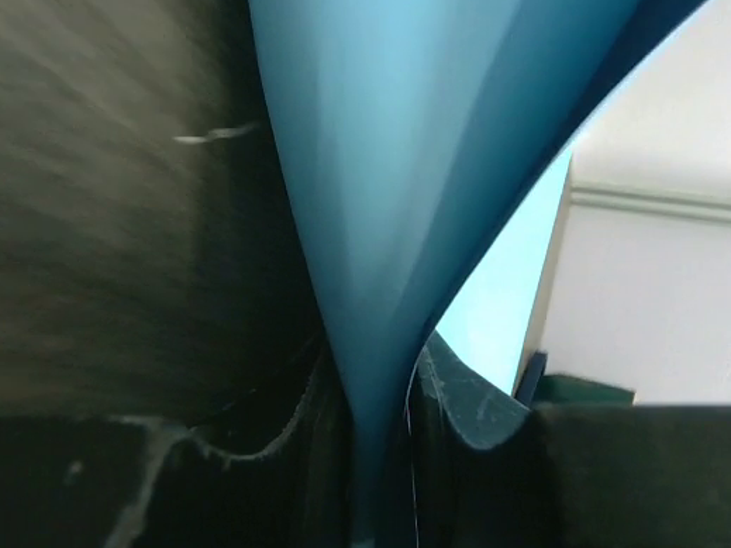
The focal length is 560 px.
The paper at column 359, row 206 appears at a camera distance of 10.7 centimeters.
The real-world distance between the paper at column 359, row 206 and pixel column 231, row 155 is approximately 2.6 centimeters.
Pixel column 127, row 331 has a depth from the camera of 9.1 centimeters.
